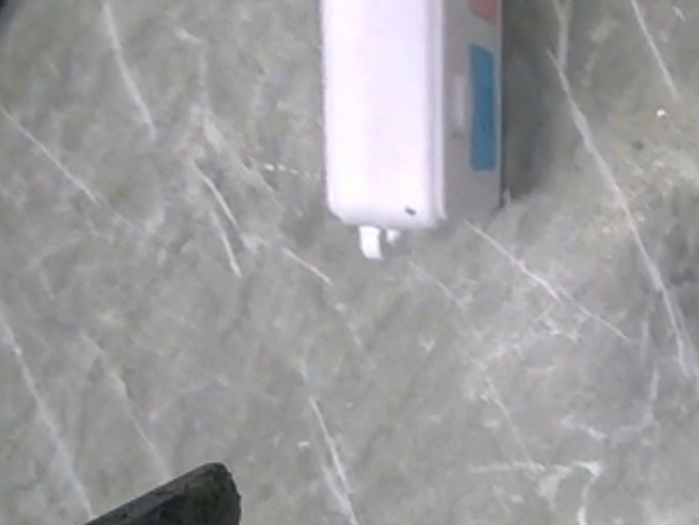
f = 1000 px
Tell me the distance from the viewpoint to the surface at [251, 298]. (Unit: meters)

Approx. 0.364 meters.

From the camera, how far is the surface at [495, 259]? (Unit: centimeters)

Approx. 32.6 centimeters.

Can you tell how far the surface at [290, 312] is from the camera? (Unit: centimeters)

Approx. 35.9 centimeters.

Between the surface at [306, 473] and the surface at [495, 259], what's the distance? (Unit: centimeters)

Approx. 10.6 centimeters.

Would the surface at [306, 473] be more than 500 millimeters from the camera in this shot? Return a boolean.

False

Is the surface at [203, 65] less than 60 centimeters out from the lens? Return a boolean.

True

